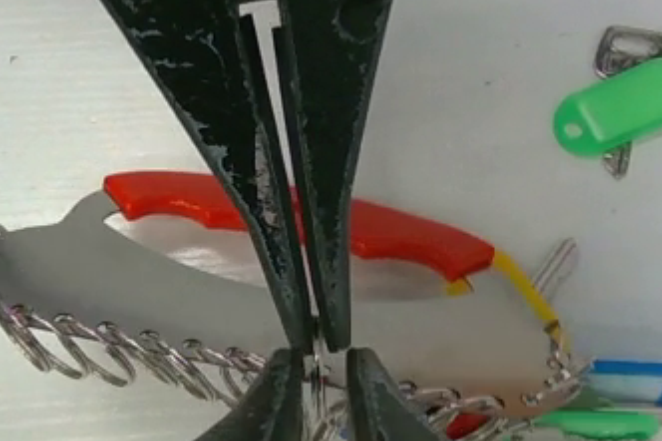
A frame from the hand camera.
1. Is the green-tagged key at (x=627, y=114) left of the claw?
no
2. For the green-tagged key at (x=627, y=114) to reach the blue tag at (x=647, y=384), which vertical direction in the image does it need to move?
down
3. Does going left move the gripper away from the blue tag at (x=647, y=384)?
yes
